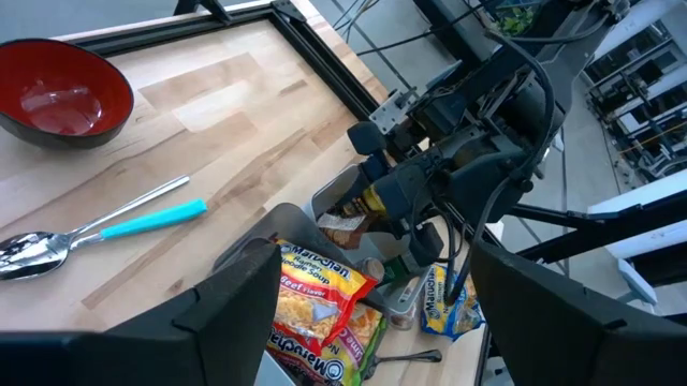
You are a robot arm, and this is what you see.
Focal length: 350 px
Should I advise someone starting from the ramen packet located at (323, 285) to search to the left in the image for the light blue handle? yes
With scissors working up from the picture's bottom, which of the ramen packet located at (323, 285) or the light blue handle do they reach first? the ramen packet
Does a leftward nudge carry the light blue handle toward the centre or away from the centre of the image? away from the centre
